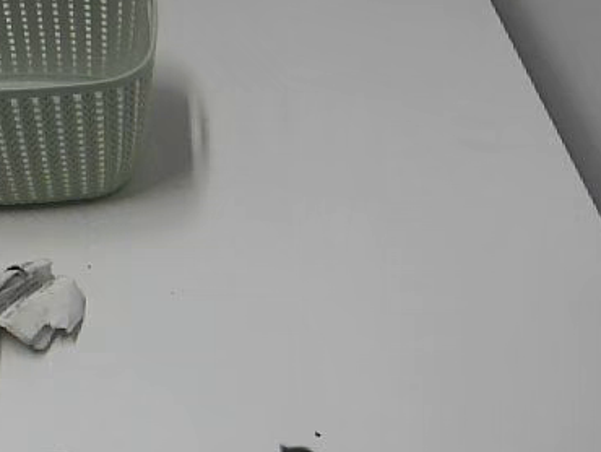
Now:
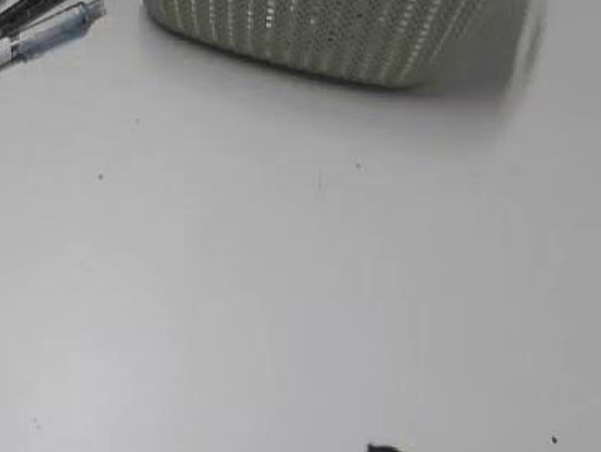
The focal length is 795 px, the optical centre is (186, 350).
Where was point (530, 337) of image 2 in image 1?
[274, 360]
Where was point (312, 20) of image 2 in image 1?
[6, 160]
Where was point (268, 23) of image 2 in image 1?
out of view
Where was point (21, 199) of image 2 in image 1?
out of view
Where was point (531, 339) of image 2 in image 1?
[276, 361]
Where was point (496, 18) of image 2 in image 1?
[167, 121]
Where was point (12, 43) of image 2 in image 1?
out of view
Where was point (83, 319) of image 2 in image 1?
out of view
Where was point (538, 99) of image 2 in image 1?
[220, 174]
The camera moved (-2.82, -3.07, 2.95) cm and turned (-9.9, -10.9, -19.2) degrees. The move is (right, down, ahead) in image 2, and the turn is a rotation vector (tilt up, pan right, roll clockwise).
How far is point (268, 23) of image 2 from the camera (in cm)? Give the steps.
Same point in image 1: out of view, so can't triangulate
Estimated depth ~ 41.4 cm
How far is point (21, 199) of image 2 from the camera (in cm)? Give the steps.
Same point in image 1: out of view, so can't triangulate
Estimated depth ~ 40.5 cm
